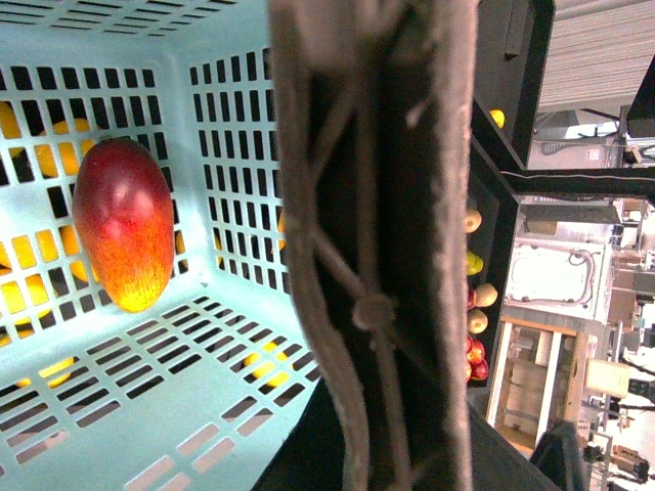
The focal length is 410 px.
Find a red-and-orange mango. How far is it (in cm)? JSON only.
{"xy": [123, 225], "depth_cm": 25.2}
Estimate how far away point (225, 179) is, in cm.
31.5
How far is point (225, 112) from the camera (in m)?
0.297
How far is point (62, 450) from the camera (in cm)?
21.8
